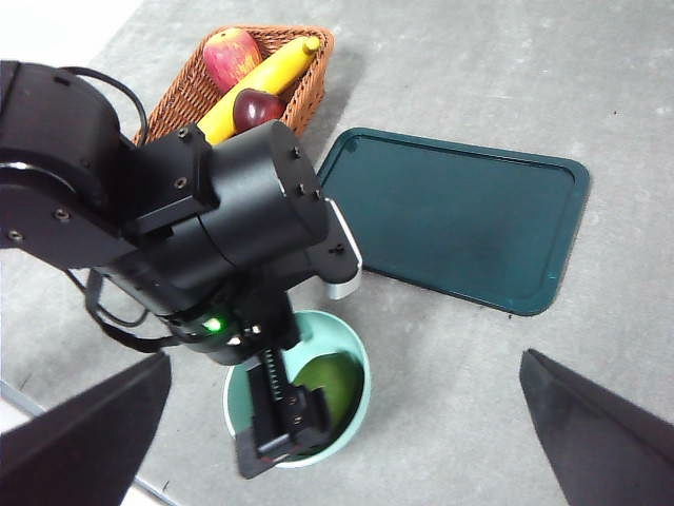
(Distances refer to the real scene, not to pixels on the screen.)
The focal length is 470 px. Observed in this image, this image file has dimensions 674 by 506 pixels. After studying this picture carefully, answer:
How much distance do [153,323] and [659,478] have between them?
0.501 meters

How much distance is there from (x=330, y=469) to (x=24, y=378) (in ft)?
1.194

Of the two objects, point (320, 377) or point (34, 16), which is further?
point (34, 16)

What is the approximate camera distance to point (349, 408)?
0.372m

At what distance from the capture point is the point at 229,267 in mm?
237

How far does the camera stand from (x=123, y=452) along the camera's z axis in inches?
4.01

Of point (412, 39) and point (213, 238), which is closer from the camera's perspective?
point (213, 238)

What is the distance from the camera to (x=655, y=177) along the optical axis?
0.425 meters

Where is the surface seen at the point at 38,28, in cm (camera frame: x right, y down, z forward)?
(-47.6, -34.6, 73.6)

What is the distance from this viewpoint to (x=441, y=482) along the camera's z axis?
14.06 inches

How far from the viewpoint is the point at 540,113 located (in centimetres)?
49.4

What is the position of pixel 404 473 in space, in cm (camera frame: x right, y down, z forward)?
(4.6, 17.1, 36.7)

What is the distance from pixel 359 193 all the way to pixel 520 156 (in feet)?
0.541

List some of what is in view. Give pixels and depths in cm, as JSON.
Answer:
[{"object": "dark flat tray", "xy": [455, 216], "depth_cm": 46.1}]

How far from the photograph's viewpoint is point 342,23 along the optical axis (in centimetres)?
66.3

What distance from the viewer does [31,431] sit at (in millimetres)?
83

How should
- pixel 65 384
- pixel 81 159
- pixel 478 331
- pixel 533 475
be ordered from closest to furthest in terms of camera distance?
1. pixel 81 159
2. pixel 533 475
3. pixel 478 331
4. pixel 65 384

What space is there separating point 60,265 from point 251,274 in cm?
9.5
